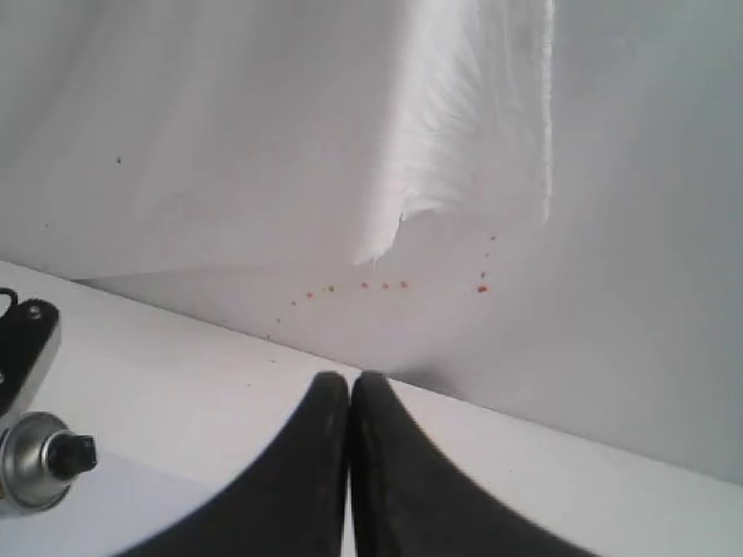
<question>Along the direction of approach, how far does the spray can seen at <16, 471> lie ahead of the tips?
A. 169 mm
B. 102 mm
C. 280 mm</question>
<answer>A</answer>
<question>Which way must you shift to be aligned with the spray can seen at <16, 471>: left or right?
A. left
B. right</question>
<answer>A</answer>
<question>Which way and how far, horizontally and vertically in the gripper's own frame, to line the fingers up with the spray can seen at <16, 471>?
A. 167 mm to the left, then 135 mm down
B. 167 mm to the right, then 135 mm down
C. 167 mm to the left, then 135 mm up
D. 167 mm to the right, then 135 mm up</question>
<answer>A</answer>
